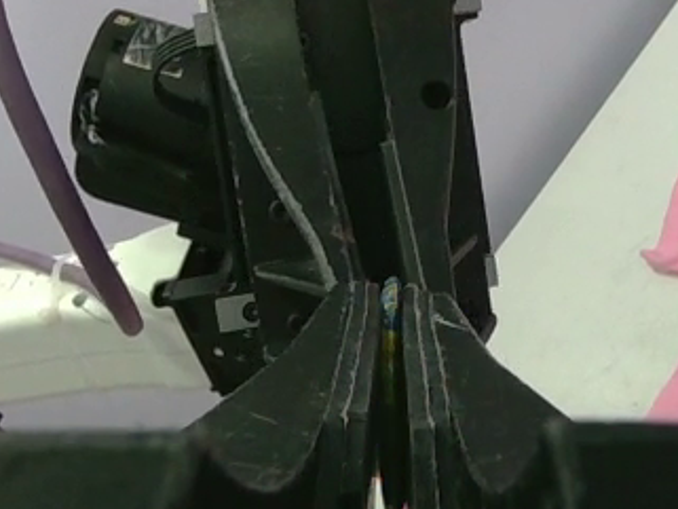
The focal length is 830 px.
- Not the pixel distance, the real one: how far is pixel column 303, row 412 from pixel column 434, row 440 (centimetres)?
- 1.4 cm.
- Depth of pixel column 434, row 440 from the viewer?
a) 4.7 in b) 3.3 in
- b
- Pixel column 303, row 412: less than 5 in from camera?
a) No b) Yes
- b
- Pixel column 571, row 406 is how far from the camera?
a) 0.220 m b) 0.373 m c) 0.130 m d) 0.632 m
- d
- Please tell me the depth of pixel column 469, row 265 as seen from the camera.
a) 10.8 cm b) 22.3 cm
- b
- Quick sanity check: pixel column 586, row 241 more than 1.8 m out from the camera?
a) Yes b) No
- b
